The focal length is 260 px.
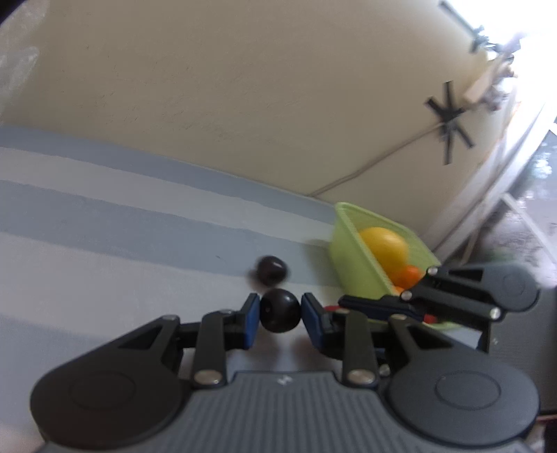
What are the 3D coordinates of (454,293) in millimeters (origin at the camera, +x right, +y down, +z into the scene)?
(117, 38, 147)

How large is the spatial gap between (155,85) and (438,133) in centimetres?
47.1

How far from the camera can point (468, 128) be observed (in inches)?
16.16

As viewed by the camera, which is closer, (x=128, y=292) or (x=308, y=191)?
(x=128, y=292)

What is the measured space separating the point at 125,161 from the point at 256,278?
18.8cm

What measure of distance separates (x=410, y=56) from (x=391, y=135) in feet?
0.461

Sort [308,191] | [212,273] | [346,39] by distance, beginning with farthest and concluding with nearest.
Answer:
1. [308,191]
2. [346,39]
3. [212,273]

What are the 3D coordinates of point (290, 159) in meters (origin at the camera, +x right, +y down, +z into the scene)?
(0.010, -0.111, 0.354)

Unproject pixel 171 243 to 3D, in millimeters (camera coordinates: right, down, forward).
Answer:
(-84, 3, 181)

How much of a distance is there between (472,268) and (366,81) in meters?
0.278

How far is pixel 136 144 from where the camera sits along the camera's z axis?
0.257 metres

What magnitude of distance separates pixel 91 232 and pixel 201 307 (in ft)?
0.312

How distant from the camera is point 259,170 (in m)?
0.350

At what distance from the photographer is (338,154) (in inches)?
14.72

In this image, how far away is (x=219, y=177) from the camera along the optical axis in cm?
30.6

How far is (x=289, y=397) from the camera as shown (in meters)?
0.051

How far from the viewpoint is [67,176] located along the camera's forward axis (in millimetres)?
163

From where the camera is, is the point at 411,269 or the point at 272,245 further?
the point at 411,269

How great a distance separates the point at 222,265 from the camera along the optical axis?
0.628 ft

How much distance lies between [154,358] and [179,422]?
0.087 ft

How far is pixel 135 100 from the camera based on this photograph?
0.725ft

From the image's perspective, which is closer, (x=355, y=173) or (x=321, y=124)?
(x=321, y=124)

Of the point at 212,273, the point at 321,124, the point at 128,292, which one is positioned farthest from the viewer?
the point at 321,124
